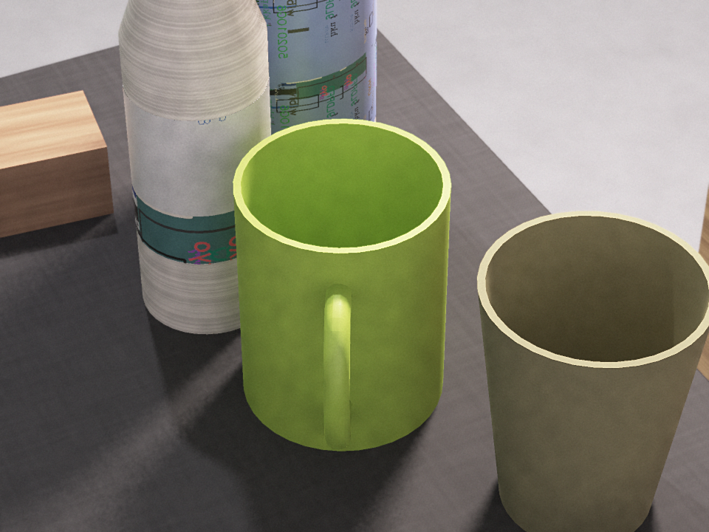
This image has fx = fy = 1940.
### How far away does the cup near (581, 411) sit from the point where this was shot (centimeters)?
about 69.4 centimeters

### How far away does the mug near (342, 287) sit from the point where this was shot (centimeters)?
about 73.3 centimeters

### How far away does the point at (483, 407) sit from the point where this was shot (centimeters)?
about 81.4 centimeters

